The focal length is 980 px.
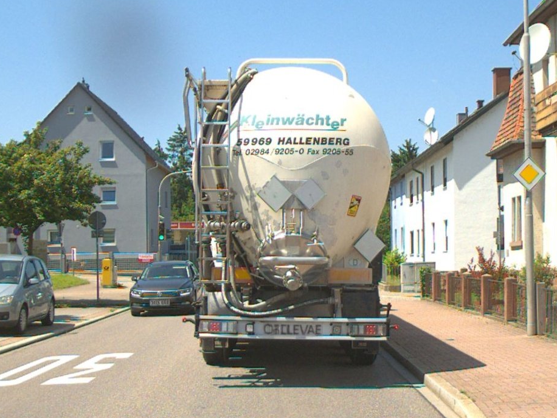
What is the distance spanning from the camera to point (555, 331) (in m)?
16.3

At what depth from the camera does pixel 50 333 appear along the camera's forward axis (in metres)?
21.2

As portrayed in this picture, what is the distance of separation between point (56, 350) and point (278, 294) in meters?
6.90

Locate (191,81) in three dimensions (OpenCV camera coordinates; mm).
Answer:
(-1047, -1476, 12024)

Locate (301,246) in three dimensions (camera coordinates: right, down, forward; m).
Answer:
(0.27, 0.42, 11.51)

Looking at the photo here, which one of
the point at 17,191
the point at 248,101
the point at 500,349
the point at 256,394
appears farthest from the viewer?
the point at 17,191

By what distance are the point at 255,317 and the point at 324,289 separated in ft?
10.3

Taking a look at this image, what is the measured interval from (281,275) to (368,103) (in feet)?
7.44

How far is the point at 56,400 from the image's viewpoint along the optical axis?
35.8ft

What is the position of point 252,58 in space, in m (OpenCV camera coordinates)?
(-0.33, -1.79, 12.40)

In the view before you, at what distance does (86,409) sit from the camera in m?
10.1

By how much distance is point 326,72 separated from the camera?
39.4 ft

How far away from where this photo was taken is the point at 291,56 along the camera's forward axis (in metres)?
12.4

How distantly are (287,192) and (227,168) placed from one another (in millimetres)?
792

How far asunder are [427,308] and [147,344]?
937cm

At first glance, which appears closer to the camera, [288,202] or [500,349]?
[288,202]

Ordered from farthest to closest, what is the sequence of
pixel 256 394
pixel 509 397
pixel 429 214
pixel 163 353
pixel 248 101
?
pixel 429 214, pixel 163 353, pixel 248 101, pixel 256 394, pixel 509 397

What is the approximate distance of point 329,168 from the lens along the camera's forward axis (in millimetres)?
11606

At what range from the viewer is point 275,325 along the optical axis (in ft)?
37.7

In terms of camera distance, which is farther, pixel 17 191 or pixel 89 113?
pixel 89 113

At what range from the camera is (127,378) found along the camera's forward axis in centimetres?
1252

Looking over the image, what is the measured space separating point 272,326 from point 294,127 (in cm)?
226

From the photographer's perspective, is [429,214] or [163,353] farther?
[429,214]
